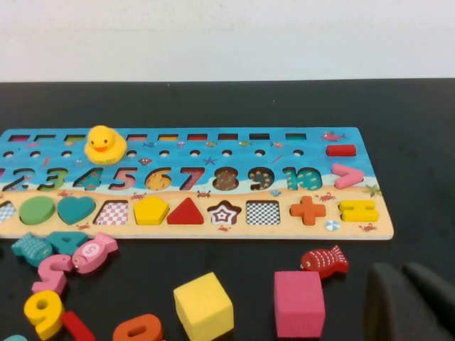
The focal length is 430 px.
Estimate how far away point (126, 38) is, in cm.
64.2
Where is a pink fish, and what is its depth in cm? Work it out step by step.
Location: (90, 255)
Opposite edges: (76, 269), (109, 237)
Span in the image = √((109 − 76)² + (269 − 237)²) = 46 px
Physical span ≈ 4.0 cm
Depth = focal length × physical span ÷ span in the image = 430 × 4.0 ÷ 46 = 37.4 cm
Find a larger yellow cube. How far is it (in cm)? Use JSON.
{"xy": [204, 308], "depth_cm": 30.9}
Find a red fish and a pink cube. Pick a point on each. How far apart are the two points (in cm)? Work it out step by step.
Red fish: pixel (325, 262), depth ≈ 36.6 cm
Pink cube: pixel (299, 295), depth ≈ 30.5 cm
Difference in the image plane ≈ 3.5 cm
Depth difference = 36.6 − 30.5 = 6.1 cm
Distance = √(difference in the image plane² + depth difference²) = √(3.5² + 6.1²) = 7.0 cm
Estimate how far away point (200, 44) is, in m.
0.641
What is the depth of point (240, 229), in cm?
41.1
